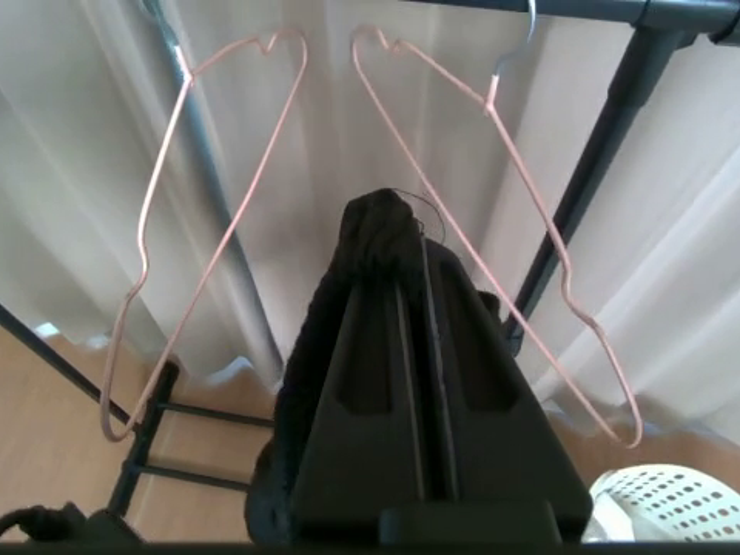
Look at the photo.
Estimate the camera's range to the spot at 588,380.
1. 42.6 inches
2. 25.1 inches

1

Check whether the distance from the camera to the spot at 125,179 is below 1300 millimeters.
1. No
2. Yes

2

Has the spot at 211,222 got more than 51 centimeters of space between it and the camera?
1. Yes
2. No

1

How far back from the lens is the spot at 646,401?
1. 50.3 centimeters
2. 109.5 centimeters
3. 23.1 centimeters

2

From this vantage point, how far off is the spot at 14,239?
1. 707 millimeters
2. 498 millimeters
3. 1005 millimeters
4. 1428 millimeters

3

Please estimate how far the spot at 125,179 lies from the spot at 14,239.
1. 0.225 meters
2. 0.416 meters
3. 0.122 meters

2

